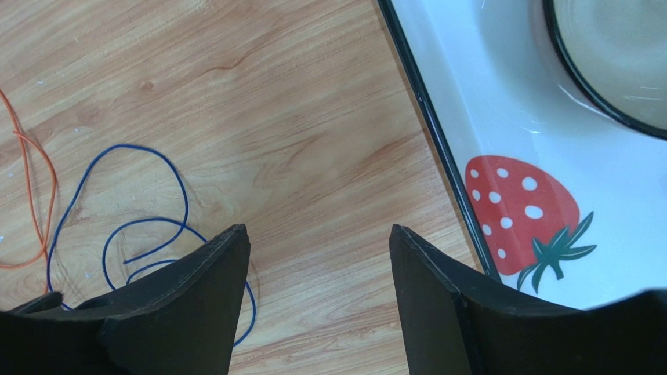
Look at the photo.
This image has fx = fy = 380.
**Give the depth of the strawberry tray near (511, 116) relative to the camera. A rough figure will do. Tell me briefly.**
The strawberry tray near (511, 116) sits 8 in from the camera.

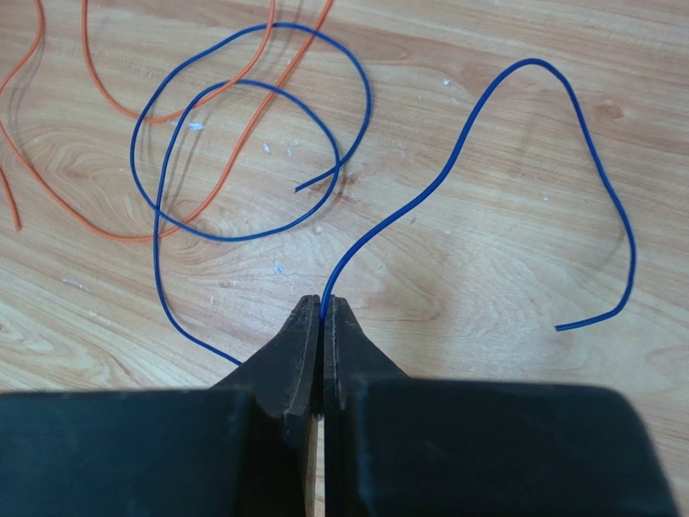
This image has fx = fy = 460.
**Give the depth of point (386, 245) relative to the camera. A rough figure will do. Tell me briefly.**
Point (386, 245) sits 8 in from the camera.

